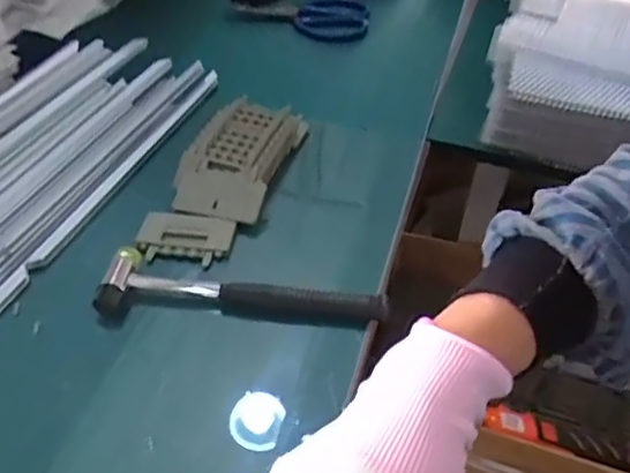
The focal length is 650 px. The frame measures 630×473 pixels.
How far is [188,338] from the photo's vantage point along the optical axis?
84.4cm

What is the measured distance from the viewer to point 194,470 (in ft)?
2.855

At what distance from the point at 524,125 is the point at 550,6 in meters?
0.152

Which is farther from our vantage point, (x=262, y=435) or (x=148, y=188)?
(x=262, y=435)

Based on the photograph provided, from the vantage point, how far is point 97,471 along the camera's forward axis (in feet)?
2.793

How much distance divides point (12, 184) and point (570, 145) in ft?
1.823

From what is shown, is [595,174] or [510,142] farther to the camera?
[510,142]

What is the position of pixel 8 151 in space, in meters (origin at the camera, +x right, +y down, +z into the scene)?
(-0.298, -0.082, 0.631)

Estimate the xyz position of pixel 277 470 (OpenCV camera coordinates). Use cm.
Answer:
(-1.6, 10.0, 27.7)

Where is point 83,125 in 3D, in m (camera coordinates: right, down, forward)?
(-0.248, -0.119, 0.695)

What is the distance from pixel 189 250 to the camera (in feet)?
1.937

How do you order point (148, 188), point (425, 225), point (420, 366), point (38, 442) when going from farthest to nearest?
point (425, 225) > point (38, 442) > point (148, 188) > point (420, 366)

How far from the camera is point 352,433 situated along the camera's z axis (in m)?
0.260

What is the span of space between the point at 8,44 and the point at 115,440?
50.3cm

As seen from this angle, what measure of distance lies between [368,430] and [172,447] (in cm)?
68.0

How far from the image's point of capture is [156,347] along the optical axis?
33.20 inches

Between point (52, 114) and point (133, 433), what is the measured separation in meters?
0.427

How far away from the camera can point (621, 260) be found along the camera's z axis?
27.3 cm

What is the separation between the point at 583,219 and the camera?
280 millimetres

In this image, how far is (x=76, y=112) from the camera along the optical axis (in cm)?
69.3

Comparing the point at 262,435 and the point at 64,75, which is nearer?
the point at 64,75

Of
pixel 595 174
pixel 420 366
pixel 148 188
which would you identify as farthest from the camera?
pixel 148 188

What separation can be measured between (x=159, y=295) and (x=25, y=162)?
0.217 meters
